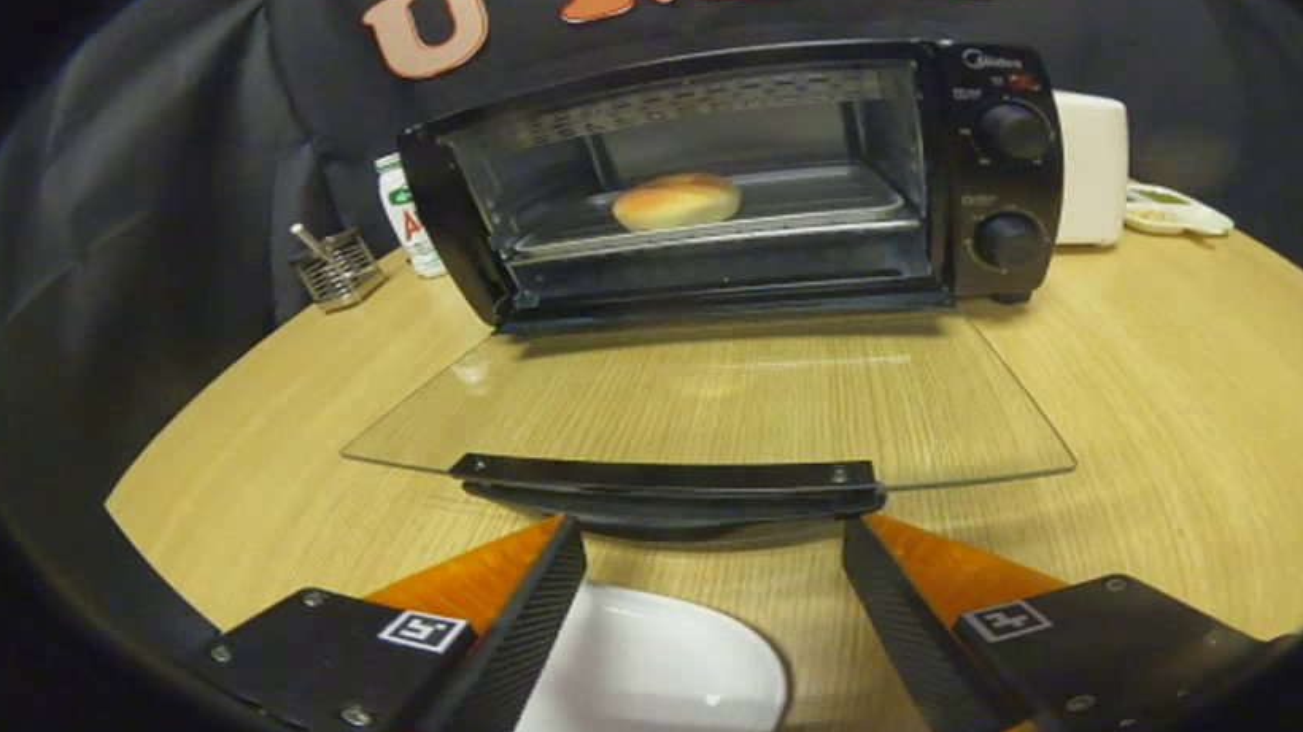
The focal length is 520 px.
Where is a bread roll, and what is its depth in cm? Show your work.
Pixel: (674, 200)
Endpoints: (610, 210), (740, 194)
Span in the image = √((740 - 610)² + (210 - 194)²) = 131 px
Actual span ≈ 8.3 cm
Distance = focal length · actual span / span in the image = 520 · 8.3 / 131 = 32.9 cm
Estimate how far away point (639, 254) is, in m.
0.311
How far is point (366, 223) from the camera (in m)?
1.024
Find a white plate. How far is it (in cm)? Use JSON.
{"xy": [649, 705], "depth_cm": 12.5}
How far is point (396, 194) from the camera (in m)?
0.535
